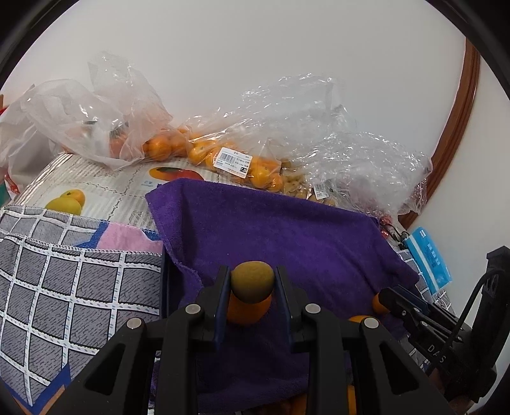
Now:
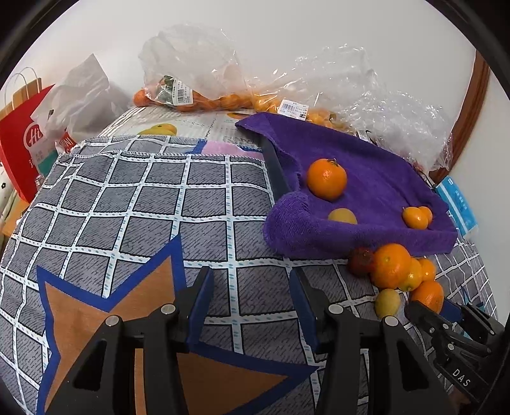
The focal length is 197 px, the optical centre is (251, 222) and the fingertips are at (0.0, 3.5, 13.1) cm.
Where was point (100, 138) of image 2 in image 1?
[16, 206]
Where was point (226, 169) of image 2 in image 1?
[117, 277]
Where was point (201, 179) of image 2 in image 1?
[89, 292]
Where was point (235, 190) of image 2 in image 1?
[119, 316]
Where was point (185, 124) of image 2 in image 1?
[96, 190]
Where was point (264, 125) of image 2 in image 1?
[169, 208]
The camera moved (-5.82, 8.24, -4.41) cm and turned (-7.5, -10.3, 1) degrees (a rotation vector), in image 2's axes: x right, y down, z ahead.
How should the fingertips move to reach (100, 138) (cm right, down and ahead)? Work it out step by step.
In image 1: (16, 206)
Lens distortion: too large to triangulate
Estimated depth ≈ 19.0 cm
Right of the camera ≈ -20.6 cm
Down from the camera ≈ -11.4 cm
Offset = (right, down, depth) − fingertips = (-20.6, -11.4, 19.0) − (0.0, 3.5, 13.1) = (-20.6, -14.9, 5.9) cm
Would the fingertips close on that exact spot? no
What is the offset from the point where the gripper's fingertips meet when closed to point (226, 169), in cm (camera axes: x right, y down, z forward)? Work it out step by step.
In image 1: (117, 277)
Lens distortion: too large to triangulate
Estimated depth ≈ 19.5 cm
Right of the camera ≈ -2.6 cm
Down from the camera ≈ -5.4 cm
Offset = (right, down, depth) − fingertips = (-2.6, -5.4, 19.5) − (0.0, 3.5, 13.1) = (-2.6, -8.9, 6.4) cm
Would the fingertips close on that exact spot? no
